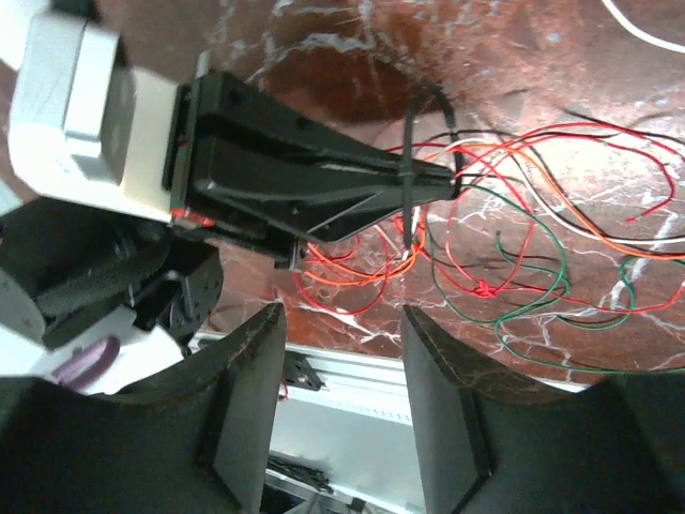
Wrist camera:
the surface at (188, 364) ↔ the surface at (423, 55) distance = 196 mm
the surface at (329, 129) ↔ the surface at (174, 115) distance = 67 mm
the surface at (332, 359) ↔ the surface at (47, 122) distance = 407 mm
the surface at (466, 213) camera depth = 272 mm
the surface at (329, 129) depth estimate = 196 mm
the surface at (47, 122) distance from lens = 119 mm
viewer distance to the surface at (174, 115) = 174 mm
